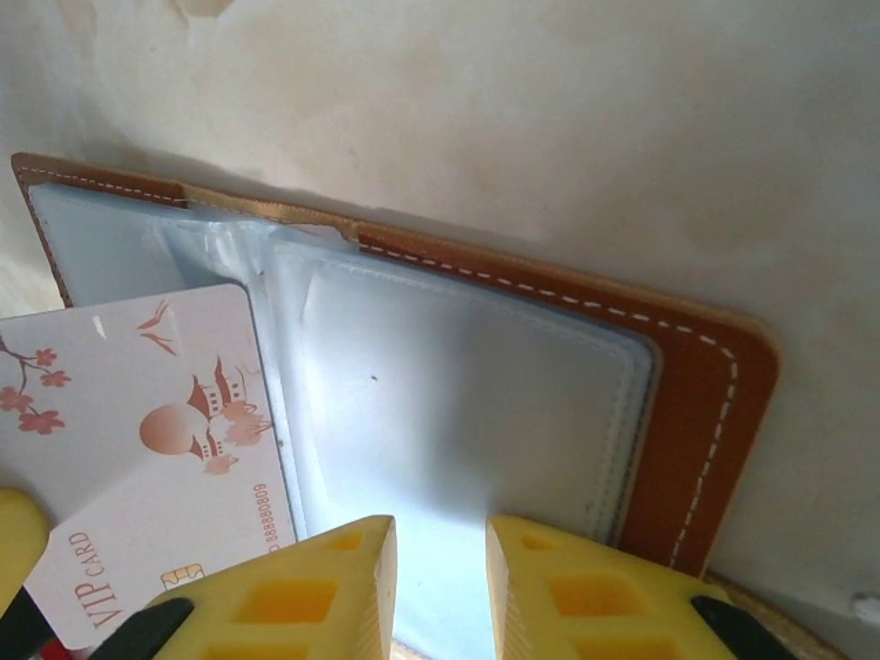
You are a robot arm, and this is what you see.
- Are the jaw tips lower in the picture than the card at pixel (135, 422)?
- Yes.
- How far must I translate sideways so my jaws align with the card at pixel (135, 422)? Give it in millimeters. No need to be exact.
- I'd say 58 mm left.
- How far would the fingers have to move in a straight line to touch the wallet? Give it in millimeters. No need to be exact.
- About 30 mm.
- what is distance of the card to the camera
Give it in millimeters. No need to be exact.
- 100 mm from the camera.
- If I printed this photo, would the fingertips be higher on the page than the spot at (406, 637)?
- Yes.
